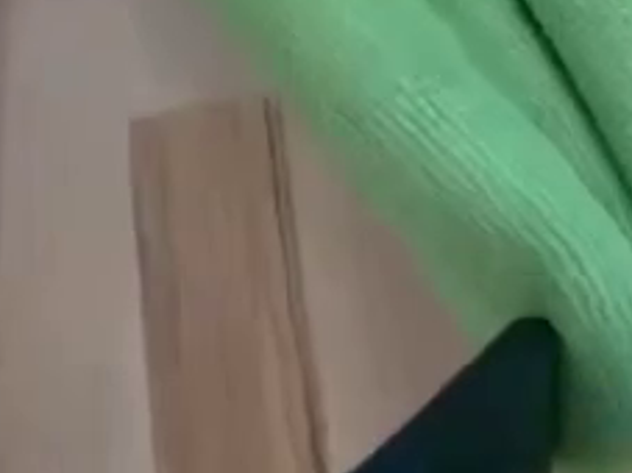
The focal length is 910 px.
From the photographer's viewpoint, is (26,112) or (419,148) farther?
(26,112)

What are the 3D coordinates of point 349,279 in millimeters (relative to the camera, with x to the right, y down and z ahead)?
(6, 7, 157)

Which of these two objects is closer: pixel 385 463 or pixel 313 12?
pixel 385 463

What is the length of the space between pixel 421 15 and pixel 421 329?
51 mm

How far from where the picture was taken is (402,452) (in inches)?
2.83

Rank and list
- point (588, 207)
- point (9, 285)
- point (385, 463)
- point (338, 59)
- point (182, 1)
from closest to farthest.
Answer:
point (385, 463)
point (588, 207)
point (338, 59)
point (182, 1)
point (9, 285)

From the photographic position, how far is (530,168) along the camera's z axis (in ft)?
0.371

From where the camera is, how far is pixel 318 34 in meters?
0.133

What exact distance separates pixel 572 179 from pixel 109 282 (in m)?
0.109

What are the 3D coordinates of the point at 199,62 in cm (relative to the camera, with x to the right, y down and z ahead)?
(-2.1, -3.3, 17.8)

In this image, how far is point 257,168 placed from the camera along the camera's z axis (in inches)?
6.67

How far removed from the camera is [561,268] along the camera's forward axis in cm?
10.6

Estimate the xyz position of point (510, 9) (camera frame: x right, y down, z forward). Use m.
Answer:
(0.027, -0.032, 0.123)

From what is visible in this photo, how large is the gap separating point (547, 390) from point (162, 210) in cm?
11.2

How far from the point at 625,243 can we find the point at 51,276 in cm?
13.2

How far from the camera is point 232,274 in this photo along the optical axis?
0.174 m

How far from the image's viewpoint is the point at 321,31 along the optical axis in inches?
5.21

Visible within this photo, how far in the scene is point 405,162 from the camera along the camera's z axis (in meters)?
0.122

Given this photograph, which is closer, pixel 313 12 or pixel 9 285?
pixel 313 12

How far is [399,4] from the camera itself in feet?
0.427

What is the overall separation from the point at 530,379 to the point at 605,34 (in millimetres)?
54

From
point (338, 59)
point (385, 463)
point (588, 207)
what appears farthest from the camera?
point (338, 59)
